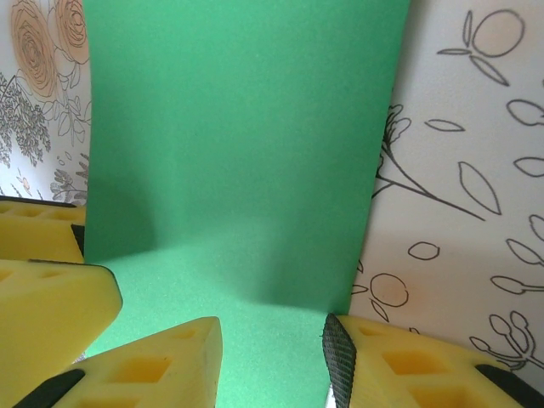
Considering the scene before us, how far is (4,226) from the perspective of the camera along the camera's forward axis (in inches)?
4.53

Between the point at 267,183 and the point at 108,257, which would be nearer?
the point at 267,183

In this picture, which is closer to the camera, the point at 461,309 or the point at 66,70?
the point at 461,309

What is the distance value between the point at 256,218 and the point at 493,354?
6.2 centimetres

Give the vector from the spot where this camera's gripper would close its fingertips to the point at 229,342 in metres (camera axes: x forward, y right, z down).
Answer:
(0.023, -0.017, 0.013)

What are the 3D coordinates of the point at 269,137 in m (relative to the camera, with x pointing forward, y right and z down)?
(0.081, -0.001, -0.016)

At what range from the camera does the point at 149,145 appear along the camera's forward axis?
0.349 ft

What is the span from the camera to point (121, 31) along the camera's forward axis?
9.9cm

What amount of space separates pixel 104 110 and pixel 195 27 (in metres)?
0.051

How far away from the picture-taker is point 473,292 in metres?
0.067

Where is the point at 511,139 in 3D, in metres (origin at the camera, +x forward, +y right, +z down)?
(0.056, 0.040, -0.011)

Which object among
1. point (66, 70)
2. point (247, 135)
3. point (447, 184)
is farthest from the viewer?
point (66, 70)

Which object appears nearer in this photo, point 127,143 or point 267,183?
point 267,183

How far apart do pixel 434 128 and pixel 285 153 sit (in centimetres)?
3.3

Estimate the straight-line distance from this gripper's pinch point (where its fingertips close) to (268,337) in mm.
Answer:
13

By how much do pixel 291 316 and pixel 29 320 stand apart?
6.5 centimetres

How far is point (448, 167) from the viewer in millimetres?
63

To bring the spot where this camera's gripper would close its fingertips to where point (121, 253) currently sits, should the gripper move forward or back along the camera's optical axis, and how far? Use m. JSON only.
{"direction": "forward", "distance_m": 0.031}

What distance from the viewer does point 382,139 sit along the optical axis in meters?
0.069

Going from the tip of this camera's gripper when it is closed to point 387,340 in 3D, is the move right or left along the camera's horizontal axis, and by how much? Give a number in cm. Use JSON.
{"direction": "right", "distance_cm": 2.4}

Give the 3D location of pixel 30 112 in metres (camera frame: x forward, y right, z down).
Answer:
(0.167, -0.124, -0.046)

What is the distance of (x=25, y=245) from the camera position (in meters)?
0.118

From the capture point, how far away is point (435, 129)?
0.204 ft

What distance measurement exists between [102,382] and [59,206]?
3.94 inches

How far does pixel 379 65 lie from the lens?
6.4 cm

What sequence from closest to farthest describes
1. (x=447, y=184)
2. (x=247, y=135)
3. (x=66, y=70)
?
1. (x=447, y=184)
2. (x=247, y=135)
3. (x=66, y=70)

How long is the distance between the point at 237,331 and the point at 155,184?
5.7cm
